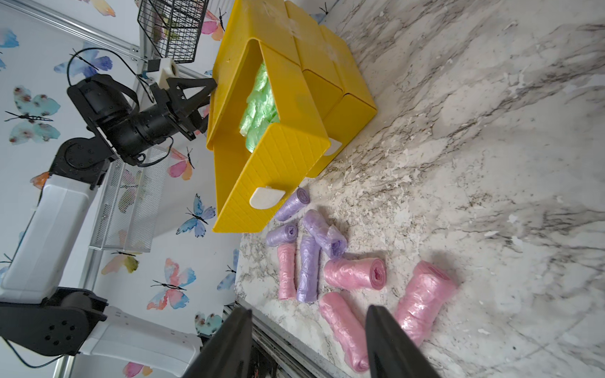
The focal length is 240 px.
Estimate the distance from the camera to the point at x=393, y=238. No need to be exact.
13 inches.

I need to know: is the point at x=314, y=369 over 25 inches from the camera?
No.

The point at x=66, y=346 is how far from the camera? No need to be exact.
14 inches.

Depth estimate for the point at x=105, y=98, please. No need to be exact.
15 inches.

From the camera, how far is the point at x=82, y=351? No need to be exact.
15 inches.

